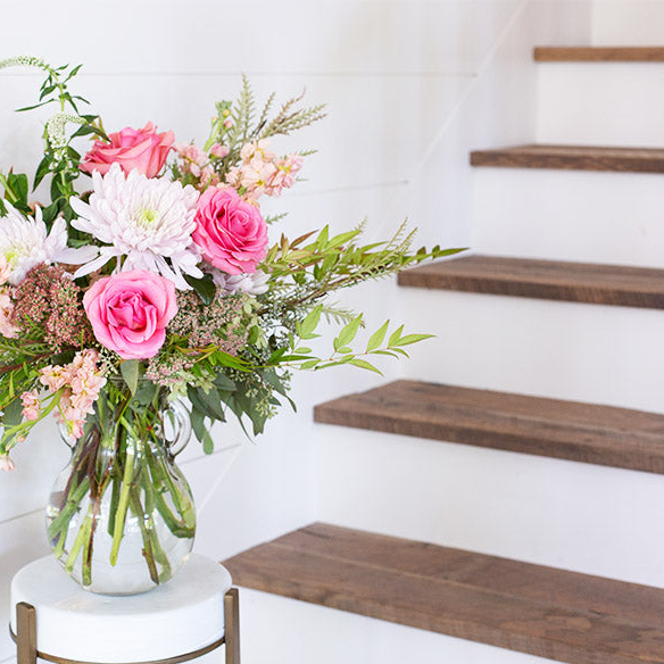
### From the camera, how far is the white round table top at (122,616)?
181.7 cm

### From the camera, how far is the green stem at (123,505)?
182.9 cm

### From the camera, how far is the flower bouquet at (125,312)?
168.1 cm

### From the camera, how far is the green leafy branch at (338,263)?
187.0 cm

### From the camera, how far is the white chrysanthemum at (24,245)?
175.8 cm

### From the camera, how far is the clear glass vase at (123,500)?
182.9 cm

